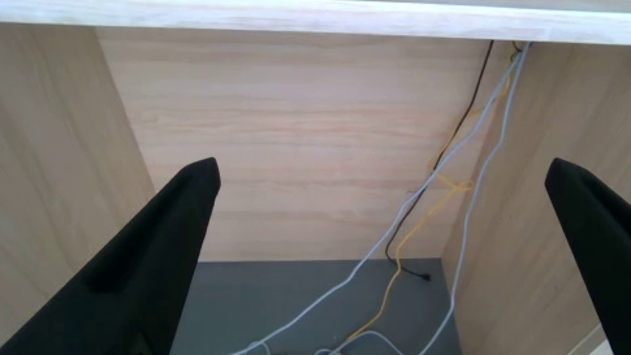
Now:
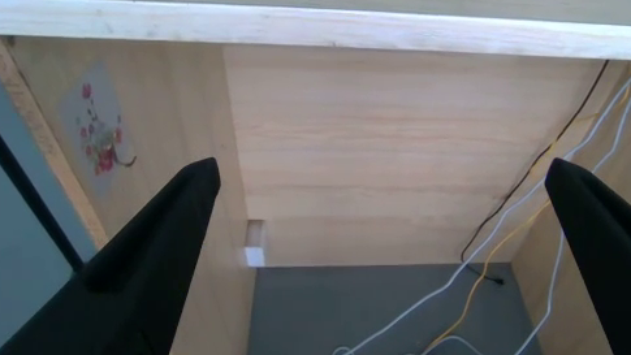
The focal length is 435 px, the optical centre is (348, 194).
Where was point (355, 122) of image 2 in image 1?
[246, 115]
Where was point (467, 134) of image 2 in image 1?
[364, 127]
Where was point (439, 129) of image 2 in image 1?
[332, 122]
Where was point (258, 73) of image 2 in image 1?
[138, 65]
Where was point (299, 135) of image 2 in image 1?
[194, 127]
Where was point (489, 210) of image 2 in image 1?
[406, 204]
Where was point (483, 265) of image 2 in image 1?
[412, 261]
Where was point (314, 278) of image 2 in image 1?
[239, 270]
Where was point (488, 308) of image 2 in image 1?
[411, 304]
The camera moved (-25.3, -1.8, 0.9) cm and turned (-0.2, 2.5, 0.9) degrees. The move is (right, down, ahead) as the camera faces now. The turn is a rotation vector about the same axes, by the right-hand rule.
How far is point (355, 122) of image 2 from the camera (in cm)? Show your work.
Match in image 1: (246, 115)
Lens distortion: small
With the camera's turn undone = (246, 115) rotated by (0.2, -2.5, -0.9) degrees = (224, 114)
Disparity in x = 224 − 355 = -131 px
Pixels from centre = 224 − 348 = -124 px
Depth = (focal length × move right − pixels from centre × move ahead) / disparity = (435 × (-25.3) − (-124) × 0.9) / (-131) = (-11005.5 − (-111.6)) / (-131) = -10893.9 / (-131) = 83.2 cm
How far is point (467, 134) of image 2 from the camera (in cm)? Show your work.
Match in image 1: (364, 127)
Lens distortion: small
With the camera's turn undone = (364, 127) rotated by (0.2, -2.5, -0.9) degrees = (344, 125)
Disparity in x = 344 − 467 = -123 px
Pixels from centre = 344 − 348 = -4 px
Depth = (focal length × move right − pixels from centre × move ahead) / disparity = (435 × (-25.3) − (-4) × 0.9) / (-123) = (-11005.5 − (-3.6)) / (-123) = -11001.9 / (-123) = 89.4 cm
